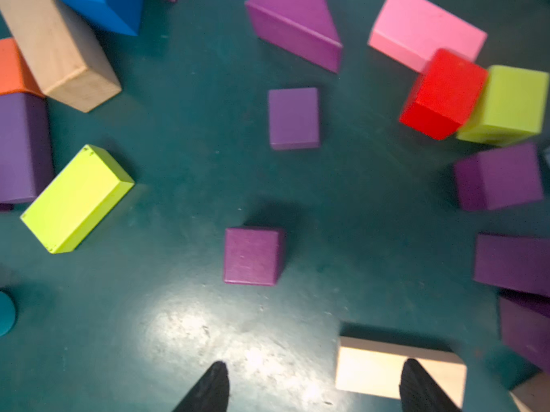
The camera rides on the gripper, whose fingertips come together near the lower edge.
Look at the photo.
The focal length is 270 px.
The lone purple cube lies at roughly 14.9 cm from the camera.
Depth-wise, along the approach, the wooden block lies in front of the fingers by 4.7 cm.
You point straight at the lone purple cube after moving 3.1 cm left and 0.7 cm up.
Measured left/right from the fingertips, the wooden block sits 3.6 cm right.
